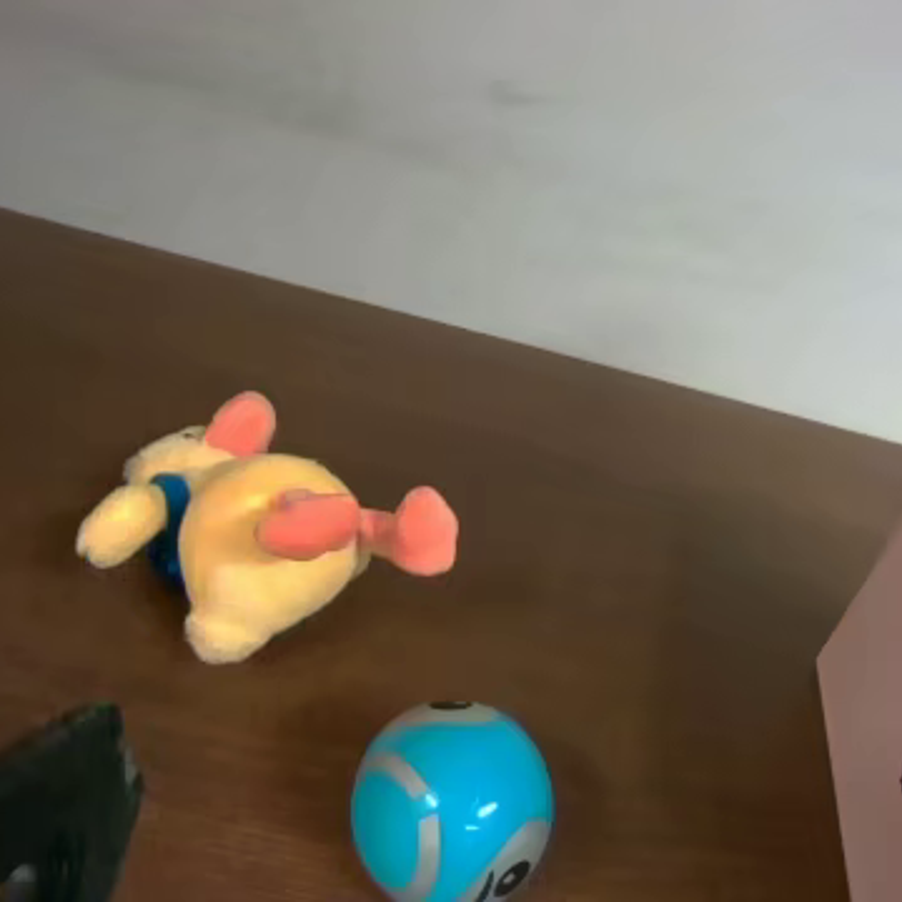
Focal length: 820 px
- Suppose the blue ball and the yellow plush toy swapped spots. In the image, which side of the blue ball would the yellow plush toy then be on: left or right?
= right
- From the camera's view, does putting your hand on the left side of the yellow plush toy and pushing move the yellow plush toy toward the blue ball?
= yes
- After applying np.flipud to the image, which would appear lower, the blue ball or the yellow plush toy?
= the yellow plush toy
